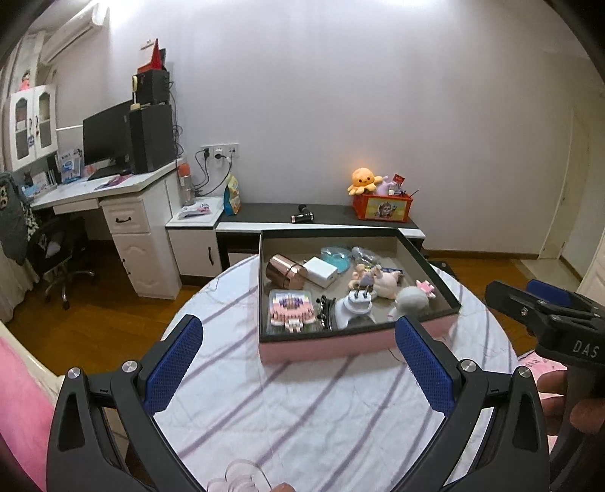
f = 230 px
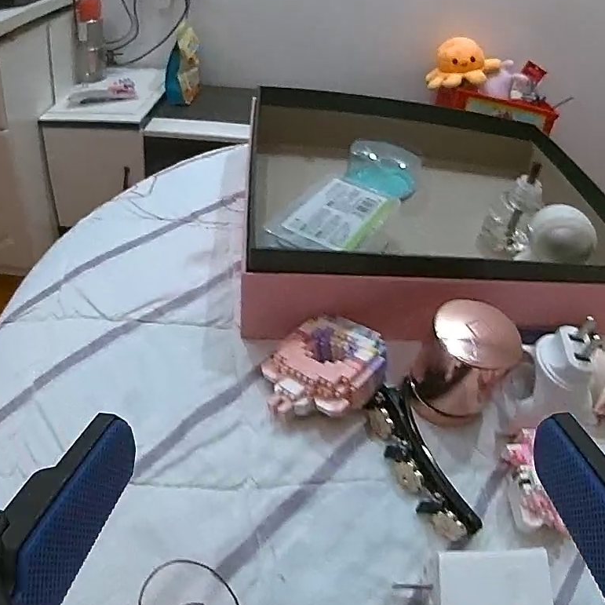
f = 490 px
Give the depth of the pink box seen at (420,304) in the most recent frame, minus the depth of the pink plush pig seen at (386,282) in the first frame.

-8.4 centimeters

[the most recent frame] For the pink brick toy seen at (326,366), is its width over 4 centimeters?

yes

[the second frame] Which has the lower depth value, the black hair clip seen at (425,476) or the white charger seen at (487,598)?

the white charger

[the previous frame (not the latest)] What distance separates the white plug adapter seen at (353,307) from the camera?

approx. 28.3 centimeters

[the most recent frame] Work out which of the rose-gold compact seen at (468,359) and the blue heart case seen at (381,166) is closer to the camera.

the rose-gold compact

